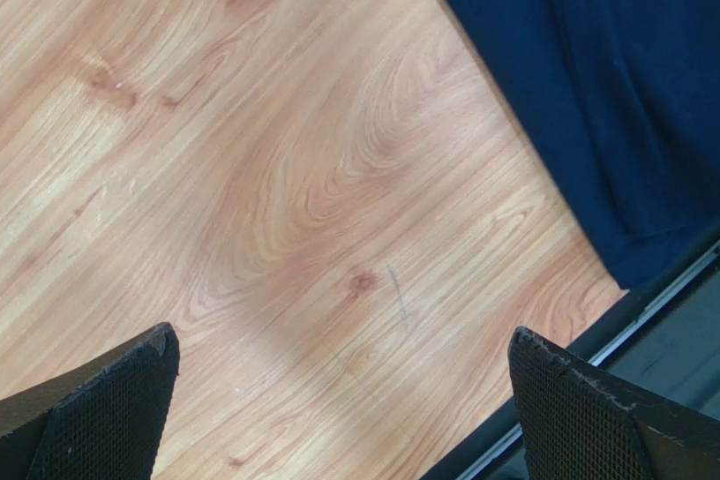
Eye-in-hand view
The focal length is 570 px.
Prompt: How far must I push the gripper forward so the fingertips line up with the navy cloth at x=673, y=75, in centimetres?
Response: about 20.2 cm

Prompt: gripper to the navy cloth: go left or go right?
Response: right

